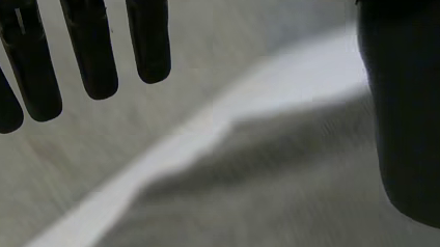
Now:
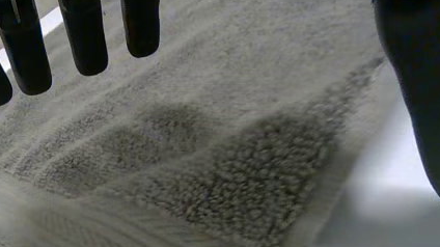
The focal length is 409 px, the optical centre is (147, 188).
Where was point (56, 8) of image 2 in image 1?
[47, 233]
